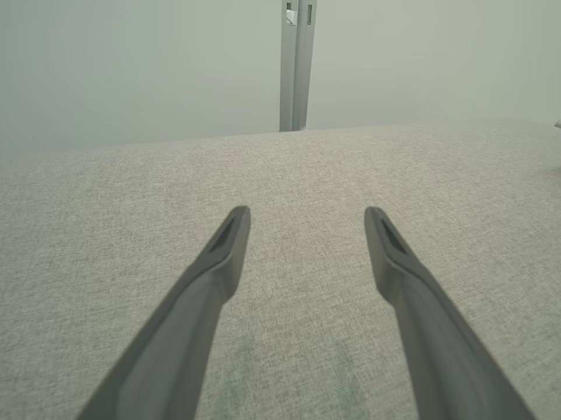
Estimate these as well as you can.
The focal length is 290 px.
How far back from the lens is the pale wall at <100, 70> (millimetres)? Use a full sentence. Seen from the camera, the pale wall at <100, 70> lies at a depth of 492 mm.
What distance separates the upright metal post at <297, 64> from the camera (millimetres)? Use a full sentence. The camera is separated from the upright metal post at <297, 64> by 593 mm.
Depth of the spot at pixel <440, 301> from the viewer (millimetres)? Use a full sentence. Along the camera's viewing axis, the spot at pixel <440, 301> is 70 mm out.
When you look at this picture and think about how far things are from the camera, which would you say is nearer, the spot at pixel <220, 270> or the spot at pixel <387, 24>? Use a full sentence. Comparing how far the spot at pixel <220, 270> and the spot at pixel <387, 24> are from the camera, the nearer is the spot at pixel <220, 270>.
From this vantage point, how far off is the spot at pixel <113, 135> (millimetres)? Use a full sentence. From the viewpoint of this photo, the spot at pixel <113, 135> is 573 mm away.
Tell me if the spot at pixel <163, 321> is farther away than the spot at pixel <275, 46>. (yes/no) No.
